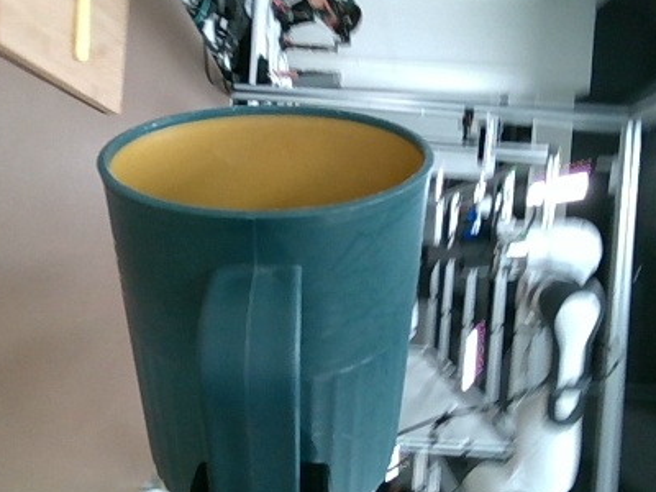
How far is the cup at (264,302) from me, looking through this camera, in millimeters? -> 114
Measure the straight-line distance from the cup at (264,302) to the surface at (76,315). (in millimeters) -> 743
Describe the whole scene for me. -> A teal mug with a yellow inside fills the middle of the view, with its handle facing the camera. A plain brownish surface and part of a wooden board with a yellow strip on it are on the left. On the right, a white robot arm stands near a silver metal frame, and the background appears turned sideways.
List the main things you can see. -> Mug, wooden board, robot arm, metal frame, cables
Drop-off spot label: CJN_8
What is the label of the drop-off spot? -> CJN_8
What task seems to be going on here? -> A gripper seems to be picking up or holding a mug by its handle.
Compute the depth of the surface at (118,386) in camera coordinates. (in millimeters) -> 981
